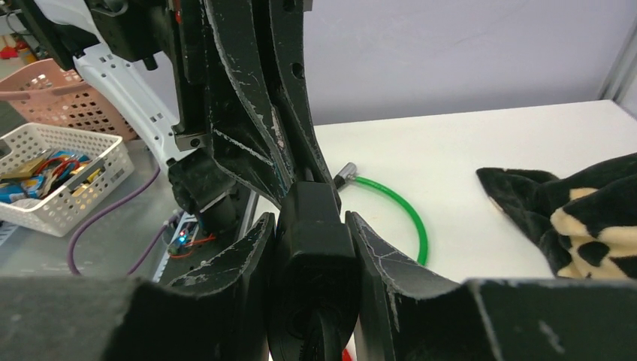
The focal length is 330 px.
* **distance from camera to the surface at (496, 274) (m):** 0.415
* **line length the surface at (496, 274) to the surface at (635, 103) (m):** 0.515
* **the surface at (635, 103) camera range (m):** 0.624
